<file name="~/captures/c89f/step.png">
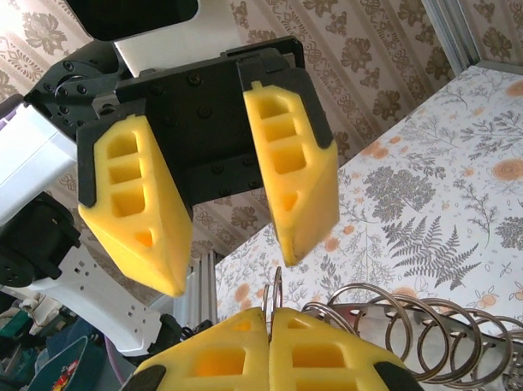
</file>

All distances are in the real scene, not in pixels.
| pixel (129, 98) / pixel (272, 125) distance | 6.4 centimetres |
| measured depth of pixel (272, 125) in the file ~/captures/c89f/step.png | 11.5 centimetres |
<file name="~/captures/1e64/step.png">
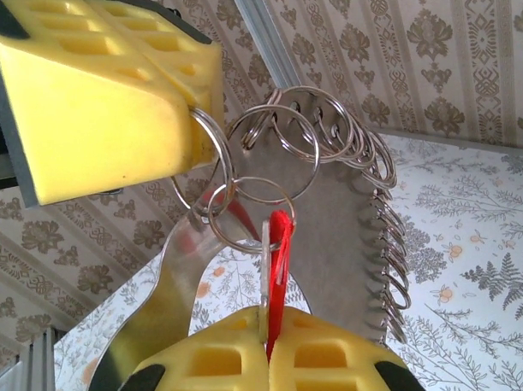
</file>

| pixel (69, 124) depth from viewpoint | 6.5 centimetres |
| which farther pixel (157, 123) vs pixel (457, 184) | pixel (457, 184) |
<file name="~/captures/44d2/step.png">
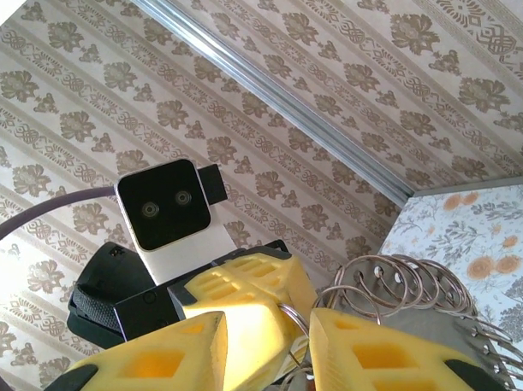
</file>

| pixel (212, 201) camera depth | 19.4 centimetres |
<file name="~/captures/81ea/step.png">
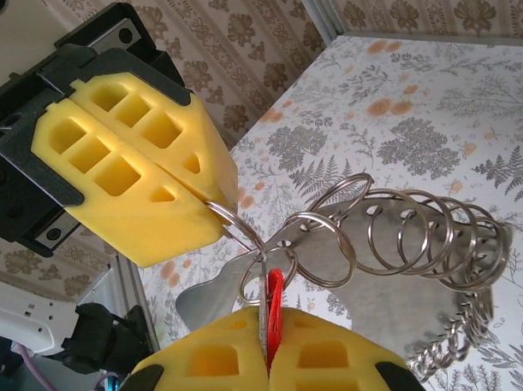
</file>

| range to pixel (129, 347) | 53.7 centimetres |
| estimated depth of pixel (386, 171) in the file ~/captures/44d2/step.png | 82.0 centimetres |
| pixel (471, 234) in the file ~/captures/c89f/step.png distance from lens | 43.2 centimetres |
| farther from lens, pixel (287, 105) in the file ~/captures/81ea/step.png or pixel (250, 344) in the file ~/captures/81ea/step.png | pixel (287, 105) in the file ~/captures/81ea/step.png |
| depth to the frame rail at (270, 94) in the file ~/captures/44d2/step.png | 78.0 centimetres |
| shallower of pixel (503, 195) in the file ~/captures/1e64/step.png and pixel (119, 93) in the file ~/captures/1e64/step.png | pixel (119, 93) in the file ~/captures/1e64/step.png |
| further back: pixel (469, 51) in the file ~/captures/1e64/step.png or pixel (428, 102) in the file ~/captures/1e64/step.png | pixel (428, 102) in the file ~/captures/1e64/step.png |
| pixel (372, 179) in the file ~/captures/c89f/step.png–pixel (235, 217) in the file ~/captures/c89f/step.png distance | 34.8 centimetres |
